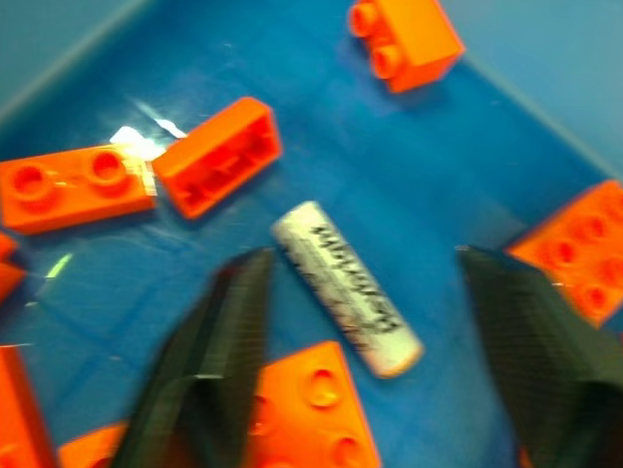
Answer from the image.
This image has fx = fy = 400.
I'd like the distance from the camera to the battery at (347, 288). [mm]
approx. 110 mm
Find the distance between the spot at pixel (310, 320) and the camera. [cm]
approx. 11.6 cm
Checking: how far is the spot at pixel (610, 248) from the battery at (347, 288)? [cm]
approx. 8.3 cm
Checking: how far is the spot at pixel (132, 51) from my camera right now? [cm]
approx. 12.2 cm
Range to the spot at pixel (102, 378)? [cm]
approx. 9.9 cm
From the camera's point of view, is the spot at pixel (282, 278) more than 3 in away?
yep
